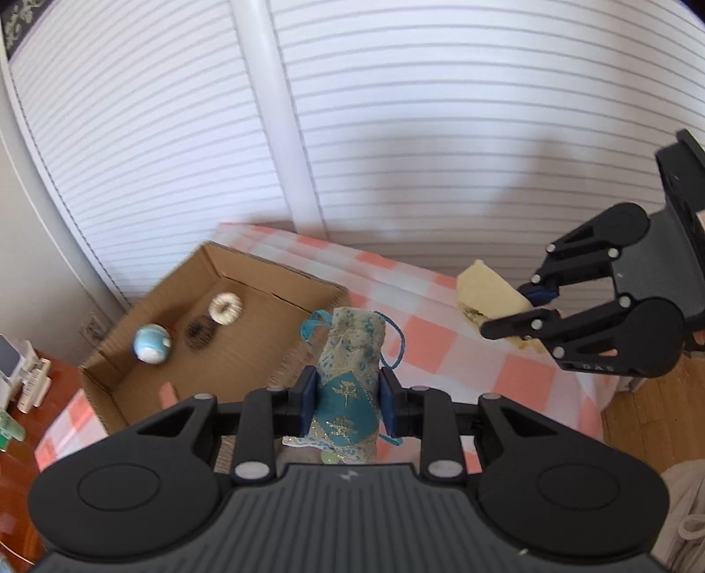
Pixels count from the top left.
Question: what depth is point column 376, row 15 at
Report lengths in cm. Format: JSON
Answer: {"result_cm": 27.4}

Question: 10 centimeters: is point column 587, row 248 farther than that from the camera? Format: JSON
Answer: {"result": true}

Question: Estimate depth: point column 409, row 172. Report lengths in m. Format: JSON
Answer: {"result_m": 0.425}

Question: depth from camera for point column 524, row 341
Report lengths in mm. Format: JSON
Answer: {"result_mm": 205}

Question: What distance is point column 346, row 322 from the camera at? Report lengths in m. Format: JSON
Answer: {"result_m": 0.158}

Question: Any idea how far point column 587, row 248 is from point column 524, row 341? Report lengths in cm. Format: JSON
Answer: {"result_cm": 8.3}

